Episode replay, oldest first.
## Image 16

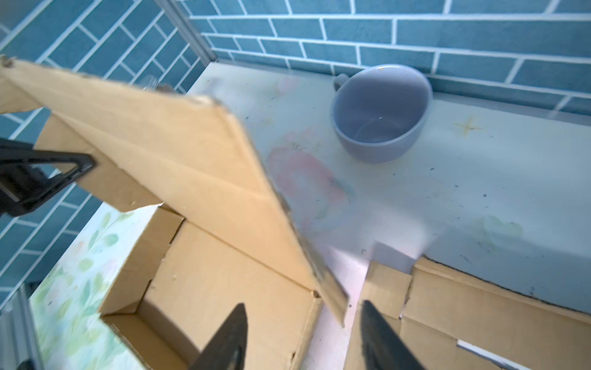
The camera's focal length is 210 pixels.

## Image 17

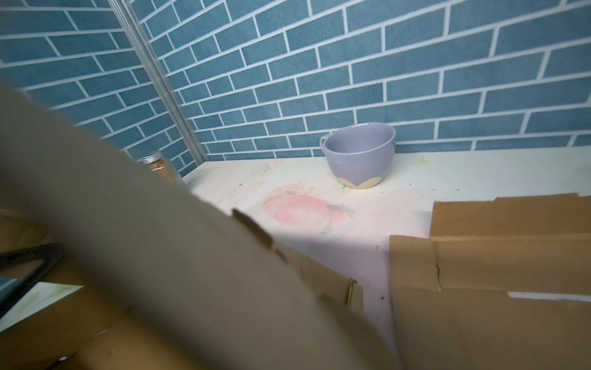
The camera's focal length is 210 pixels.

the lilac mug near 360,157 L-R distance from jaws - right by 91 mm
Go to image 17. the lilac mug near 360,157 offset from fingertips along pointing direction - 236 mm
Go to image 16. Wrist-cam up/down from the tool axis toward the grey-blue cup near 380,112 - up
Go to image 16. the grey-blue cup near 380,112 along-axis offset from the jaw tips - 275 mm
